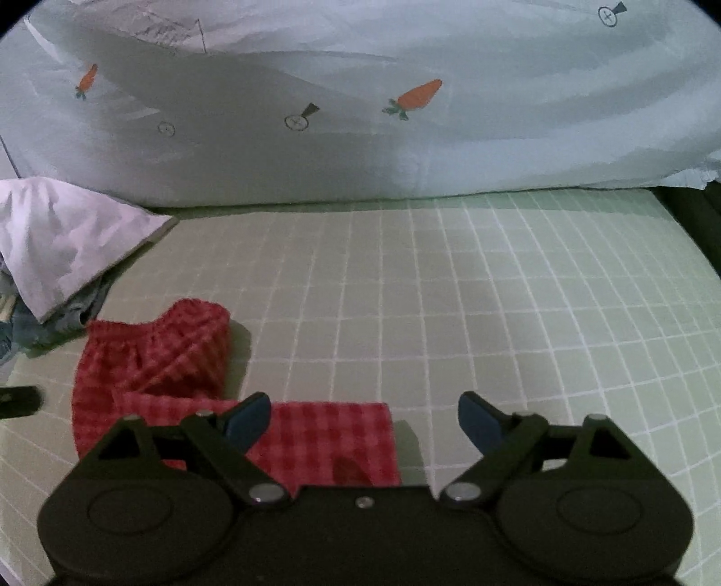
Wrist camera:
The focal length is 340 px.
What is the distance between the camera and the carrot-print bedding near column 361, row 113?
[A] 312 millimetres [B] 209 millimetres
A
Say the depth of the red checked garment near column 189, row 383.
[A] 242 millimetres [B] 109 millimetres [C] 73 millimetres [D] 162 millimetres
A
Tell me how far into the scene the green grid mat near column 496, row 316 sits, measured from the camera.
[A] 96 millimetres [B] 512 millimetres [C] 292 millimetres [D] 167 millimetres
C
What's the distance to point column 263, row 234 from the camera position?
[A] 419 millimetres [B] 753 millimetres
A
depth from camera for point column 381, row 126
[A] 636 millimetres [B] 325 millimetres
B
